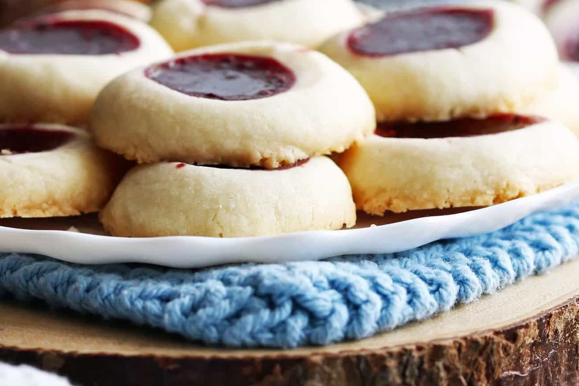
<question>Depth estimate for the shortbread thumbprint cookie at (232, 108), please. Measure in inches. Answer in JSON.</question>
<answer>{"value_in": 14.2}</answer>
